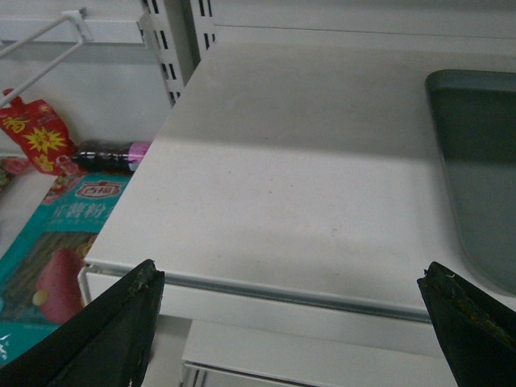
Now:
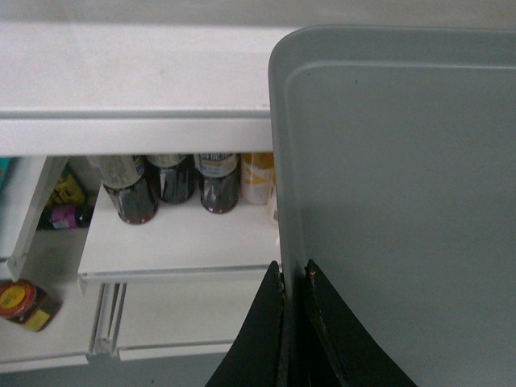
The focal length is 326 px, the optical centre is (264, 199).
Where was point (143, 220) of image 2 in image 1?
hidden
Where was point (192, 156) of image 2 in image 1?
hidden
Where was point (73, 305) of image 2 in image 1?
[162, 354]
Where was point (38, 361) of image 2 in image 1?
out of view
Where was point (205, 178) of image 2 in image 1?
hidden
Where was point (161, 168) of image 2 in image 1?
hidden
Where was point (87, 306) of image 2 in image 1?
[174, 359]
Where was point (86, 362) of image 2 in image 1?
out of view
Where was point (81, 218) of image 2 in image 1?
hidden
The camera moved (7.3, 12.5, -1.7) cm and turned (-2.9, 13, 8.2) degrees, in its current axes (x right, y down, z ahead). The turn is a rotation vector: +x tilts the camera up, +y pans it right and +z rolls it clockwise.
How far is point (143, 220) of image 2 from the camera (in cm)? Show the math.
In image 1: hidden, so can't triangulate
Estimated depth: about 51.4 cm
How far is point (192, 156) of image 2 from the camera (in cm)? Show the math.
In image 1: hidden, so can't triangulate
Estimated depth: about 48.3 cm
